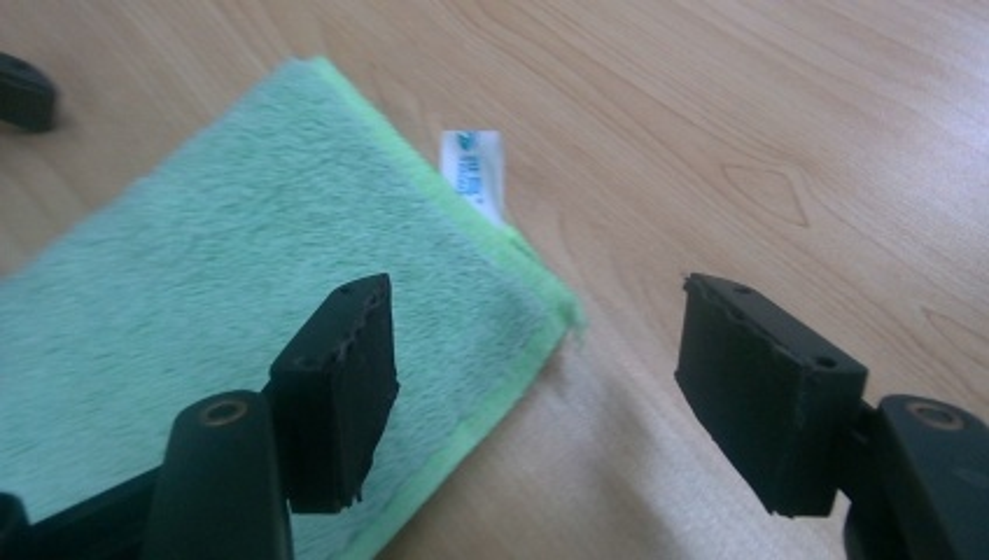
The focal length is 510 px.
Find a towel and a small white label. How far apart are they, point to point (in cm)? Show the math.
Towel: pixel (297, 204), depth: about 15.9 cm
Small white label: pixel (472, 157), depth: about 16.8 cm
Offset in the image plane: about 5.7 cm
Depth offset = 16.8 - 15.9 = 0.9 cm
Total distance = sqrt(offset in the image plane^2 + depth offset^2) = sqrt(5.7^2 + 0.9^2) = 5.8 cm
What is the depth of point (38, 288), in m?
0.15
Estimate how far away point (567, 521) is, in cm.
12.3
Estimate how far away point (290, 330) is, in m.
0.14
